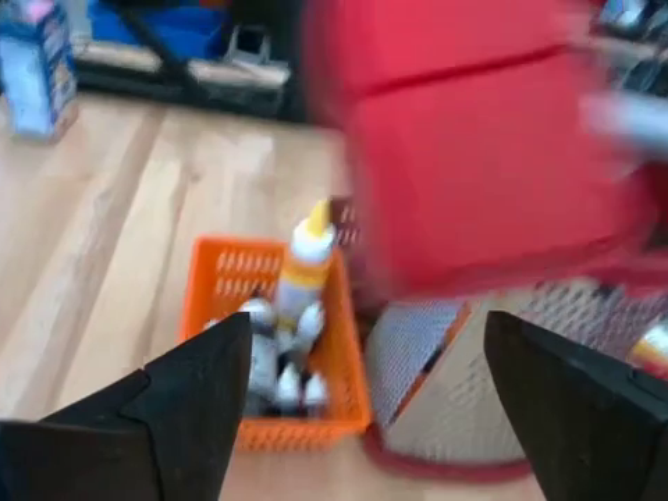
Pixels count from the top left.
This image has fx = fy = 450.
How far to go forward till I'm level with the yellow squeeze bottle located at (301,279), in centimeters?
Looks like 19.3 cm.
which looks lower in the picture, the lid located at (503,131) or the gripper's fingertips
In the picture, the gripper's fingertips appear lower than the lid located at (503,131).
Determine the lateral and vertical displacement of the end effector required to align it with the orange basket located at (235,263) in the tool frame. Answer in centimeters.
Shift 8.0 cm left and 7.5 cm down.
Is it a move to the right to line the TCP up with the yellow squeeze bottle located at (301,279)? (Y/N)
N.
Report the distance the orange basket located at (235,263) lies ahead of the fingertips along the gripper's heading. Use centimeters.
Roughly 23.3 cm ahead of the tips.
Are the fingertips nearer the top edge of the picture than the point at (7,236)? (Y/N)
N.
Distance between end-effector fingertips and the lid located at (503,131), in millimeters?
The lid located at (503,131) is 54 mm away.
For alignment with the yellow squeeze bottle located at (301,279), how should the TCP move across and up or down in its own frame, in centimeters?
You'd move 2.6 cm left and 7.1 cm down.
